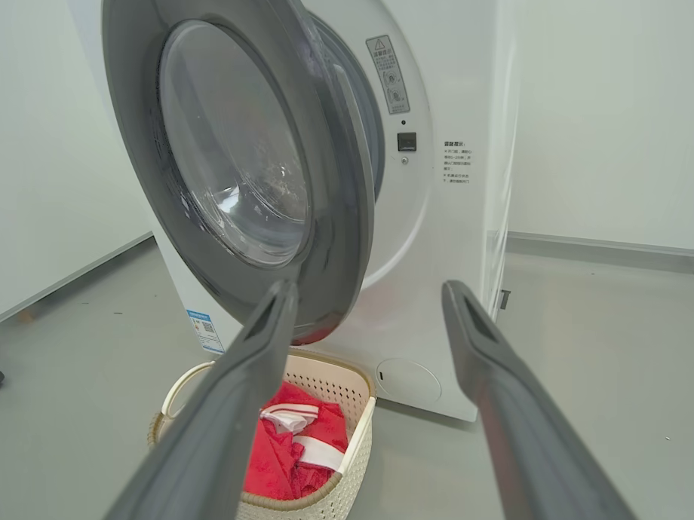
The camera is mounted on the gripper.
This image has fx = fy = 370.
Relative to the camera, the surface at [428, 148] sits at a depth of 0.43 m.
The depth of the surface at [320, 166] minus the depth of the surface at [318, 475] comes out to -0.20 m.
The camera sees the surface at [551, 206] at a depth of 0.96 m.
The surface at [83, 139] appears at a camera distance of 1.18 m.
